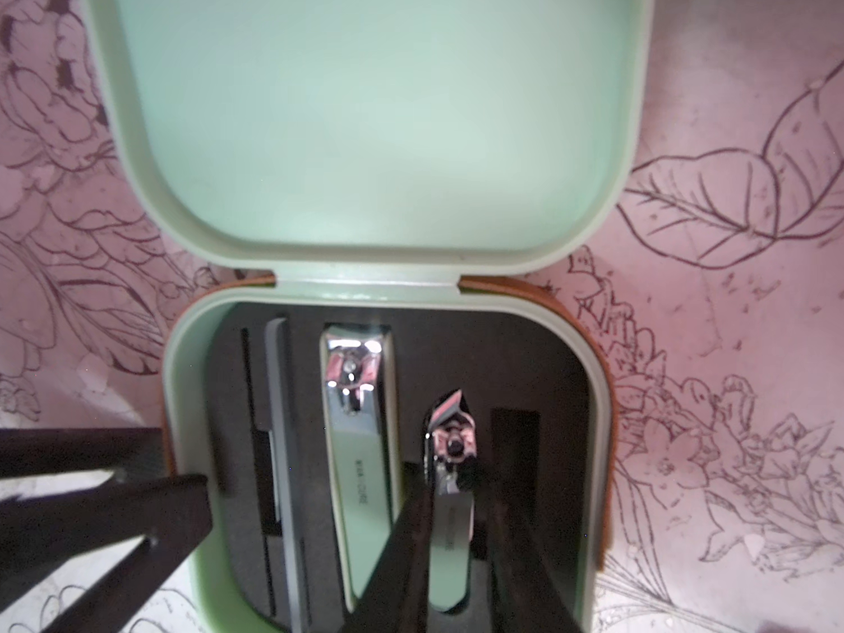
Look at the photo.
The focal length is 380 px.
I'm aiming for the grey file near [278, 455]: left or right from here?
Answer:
left
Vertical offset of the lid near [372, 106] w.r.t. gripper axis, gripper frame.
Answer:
Around 3.3 in up, I think.
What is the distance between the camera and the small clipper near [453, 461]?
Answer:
Its depth is about 3.7 in.
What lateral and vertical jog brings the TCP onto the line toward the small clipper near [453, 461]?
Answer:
About 0.1 in left and 0.4 in up.
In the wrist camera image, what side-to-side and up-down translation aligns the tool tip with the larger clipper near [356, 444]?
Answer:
Correction is 1.0 in left and 0.6 in up.
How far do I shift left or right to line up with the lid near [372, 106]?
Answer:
Around 0.7 in left.
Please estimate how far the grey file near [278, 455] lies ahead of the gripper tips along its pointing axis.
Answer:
0.3 in or so.
